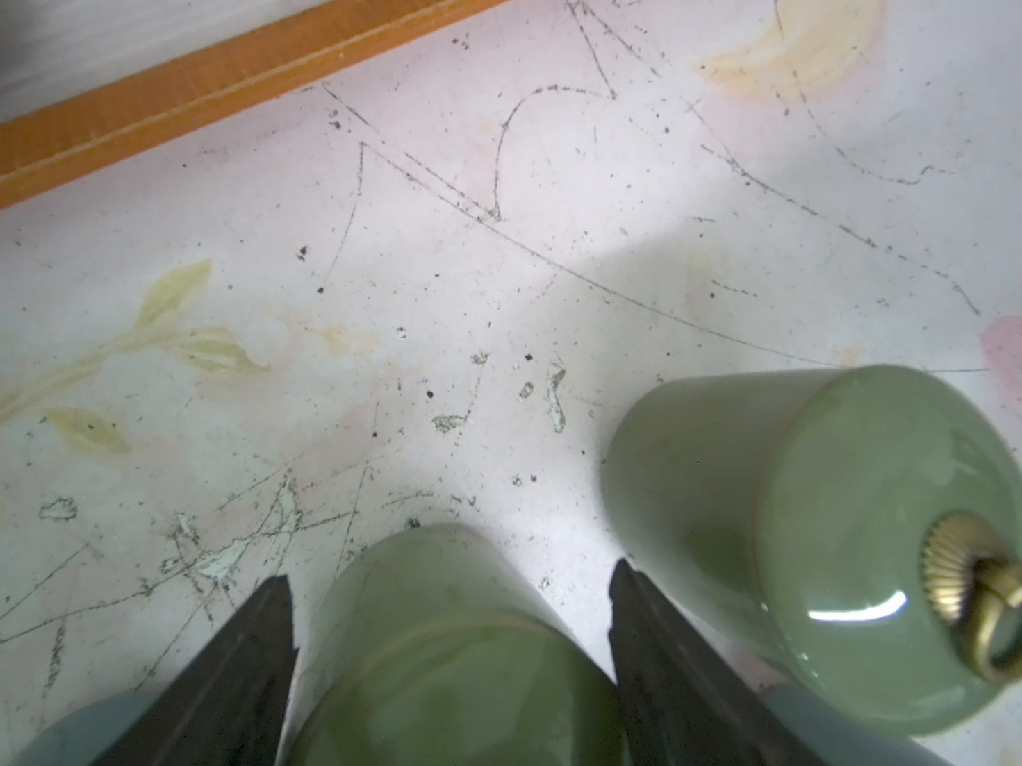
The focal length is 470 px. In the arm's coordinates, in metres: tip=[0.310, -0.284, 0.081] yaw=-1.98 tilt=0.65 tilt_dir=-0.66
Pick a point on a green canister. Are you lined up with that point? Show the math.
Green canister: pixel (445, 653)
Where the gripper would land, going straight down: (454, 602)
Error right in the picture ≈ -0.003 m
Error up in the picture ≈ -0.005 m
Picture right, in the arm's axes = (cos(yaw), sin(yaw)) = (cos(-1.98), sin(-1.98)) = (-0.398, -0.917)
Picture up, in the arm's axes = (-sin(yaw), cos(yaw)) = (0.917, -0.398)
Move = error right × picture right + error up × picture up = -0.003 × (-0.398, -0.917) + (-0.005) × (0.917, -0.398) = (-0.003, 0.005) m
New position = tip + move = (0.310, -0.284) + (-0.003, 0.005) = (0.307, -0.279) m
Distance to move = √((-0.003)² + 0.005²) = 0.006 m
Lined up (within 0.02 m)? 0.006 < 0.02, so yes
